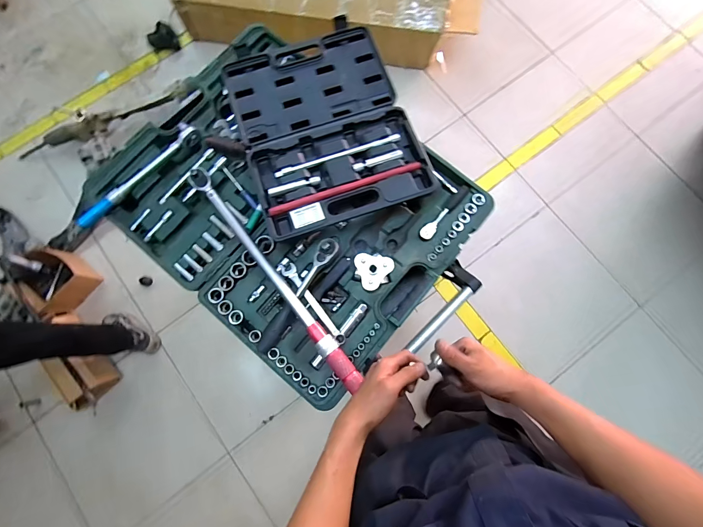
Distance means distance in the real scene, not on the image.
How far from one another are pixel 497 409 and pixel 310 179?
1.773 feet

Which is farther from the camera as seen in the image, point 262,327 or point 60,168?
point 60,168

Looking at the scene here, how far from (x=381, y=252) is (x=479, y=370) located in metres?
0.31

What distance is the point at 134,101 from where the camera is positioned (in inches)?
63.70

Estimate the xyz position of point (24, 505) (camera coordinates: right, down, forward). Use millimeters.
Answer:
(-1329, 988, 1327)

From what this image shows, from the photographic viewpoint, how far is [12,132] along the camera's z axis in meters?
1.60

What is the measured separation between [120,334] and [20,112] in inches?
48.78

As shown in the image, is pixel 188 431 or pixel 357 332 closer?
pixel 357 332

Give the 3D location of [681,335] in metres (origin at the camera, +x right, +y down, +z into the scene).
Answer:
(1.501, 0.326, 1.498)

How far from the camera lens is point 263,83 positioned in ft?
2.28

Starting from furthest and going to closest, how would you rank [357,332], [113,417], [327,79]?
[113,417]
[327,79]
[357,332]

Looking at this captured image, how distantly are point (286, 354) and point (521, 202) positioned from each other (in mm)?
1392

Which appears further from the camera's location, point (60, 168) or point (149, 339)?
point (60, 168)

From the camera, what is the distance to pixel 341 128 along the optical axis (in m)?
0.66

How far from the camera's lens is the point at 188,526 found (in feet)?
4.36

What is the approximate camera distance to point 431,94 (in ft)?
5.81

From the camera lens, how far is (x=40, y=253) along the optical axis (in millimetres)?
1446

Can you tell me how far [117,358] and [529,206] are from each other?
197.5cm

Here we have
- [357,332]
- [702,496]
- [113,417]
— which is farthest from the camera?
[113,417]

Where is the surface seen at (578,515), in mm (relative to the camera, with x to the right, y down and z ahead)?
(206, 229, 297)

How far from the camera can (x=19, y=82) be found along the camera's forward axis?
62.58 inches

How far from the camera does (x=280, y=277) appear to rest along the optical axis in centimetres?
62.1

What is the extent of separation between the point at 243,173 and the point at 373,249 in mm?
315
